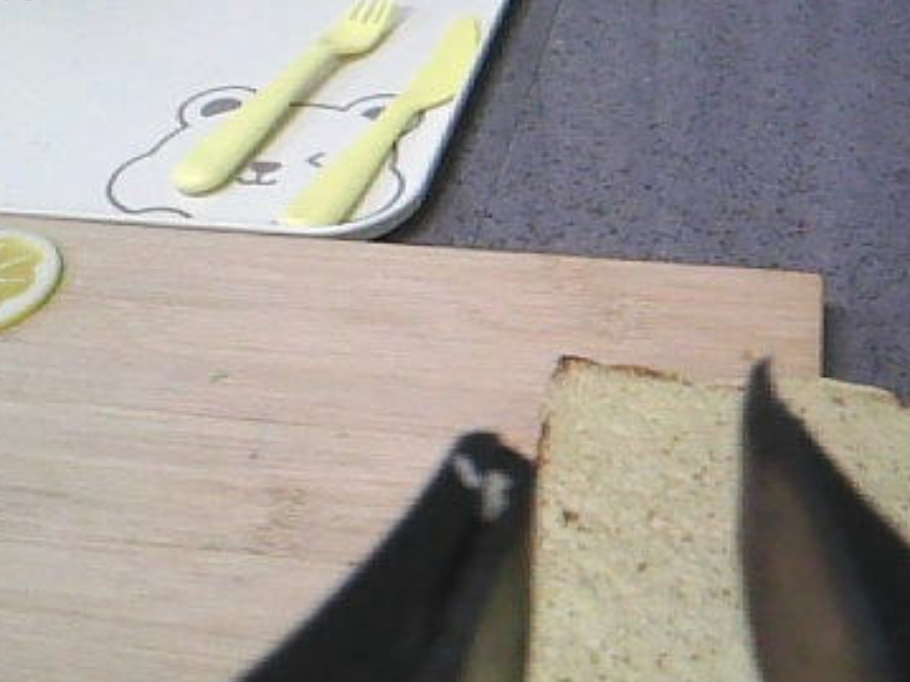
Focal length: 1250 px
Query: where's the bread @ column 645, row 678 from the tool tip, lateral vertical and depth
Result: Travel 0.005 meters to the right, 0.134 meters down and 0.126 meters forward.
Query: sideways move needed to align with the wooden cutting board @ column 69, row 518?
Result: Maybe 0.149 meters to the left.
Query: How far does the hand have to reach forward to get level with the wooden cutting board @ column 69, row 518?
Result: Roughly 0.187 meters ahead of the tips.
